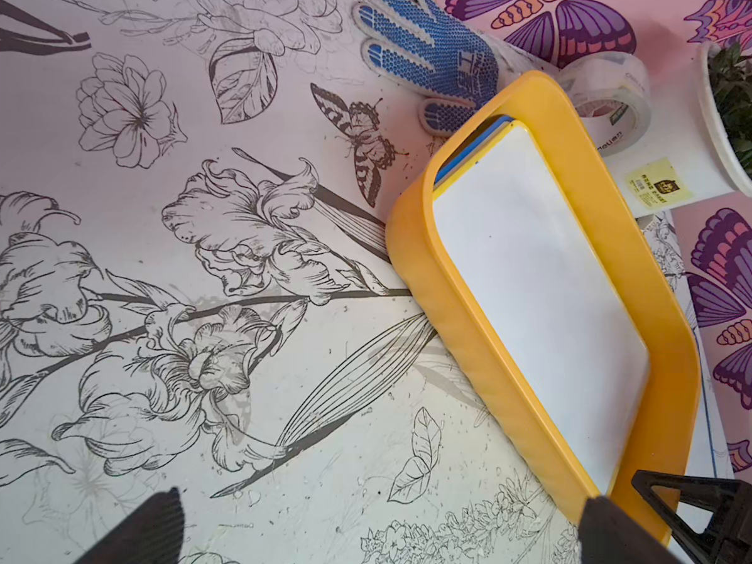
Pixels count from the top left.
For the storage box at x=453, y=328, what's the left/right correction for the gripper? Roughly is fine. right 50 millimetres
How far forward is the storage box at x=453, y=328, measured from the fingertips along where the gripper points? Roughly is fine. 194 millimetres
